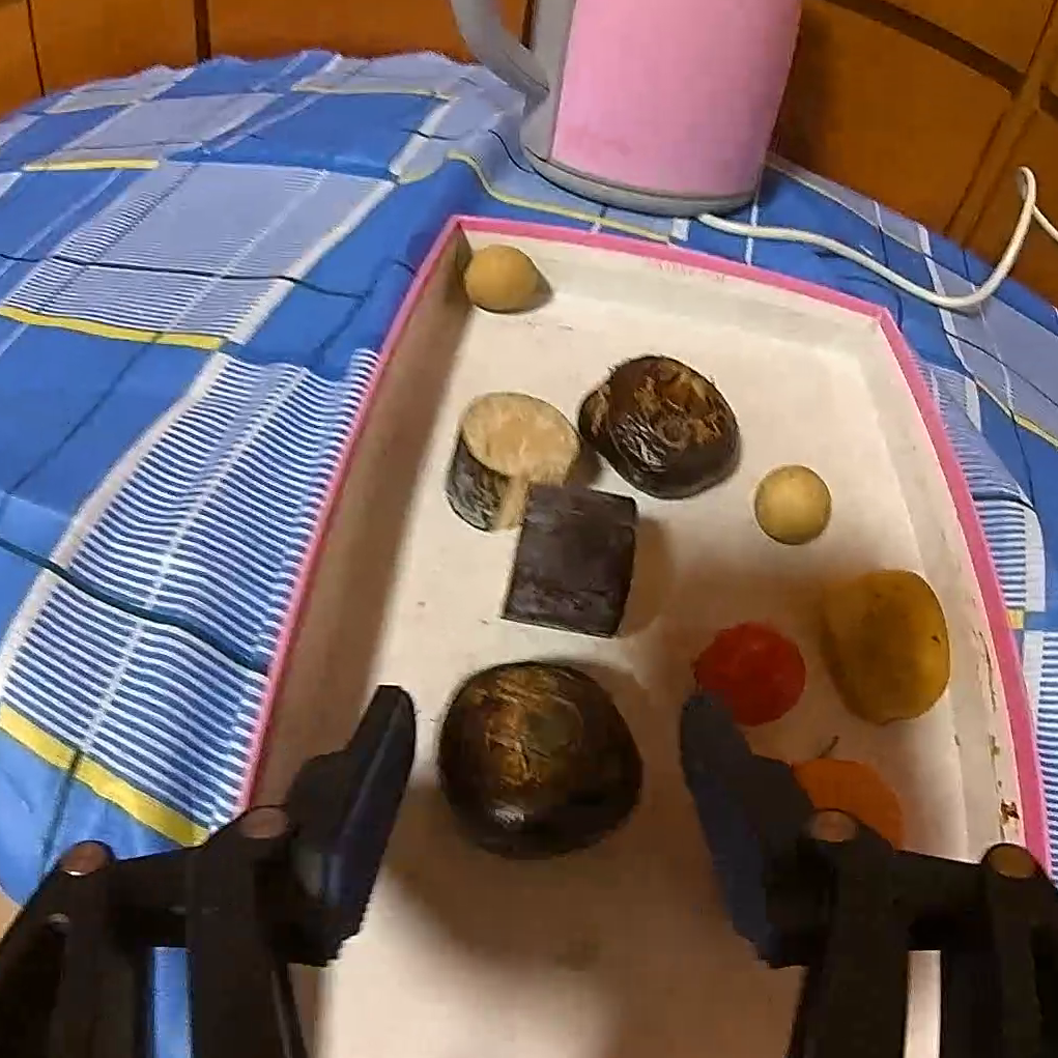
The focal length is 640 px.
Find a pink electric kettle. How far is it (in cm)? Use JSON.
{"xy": [651, 79], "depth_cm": 24.9}
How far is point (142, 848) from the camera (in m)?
0.12
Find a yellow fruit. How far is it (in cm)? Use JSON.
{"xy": [887, 631], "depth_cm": 15.5}
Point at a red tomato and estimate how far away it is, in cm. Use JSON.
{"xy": [754, 668], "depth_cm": 14.3}
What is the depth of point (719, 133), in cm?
27.4
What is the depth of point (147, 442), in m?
0.19
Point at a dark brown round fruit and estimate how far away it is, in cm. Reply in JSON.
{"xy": [541, 767], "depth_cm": 12.1}
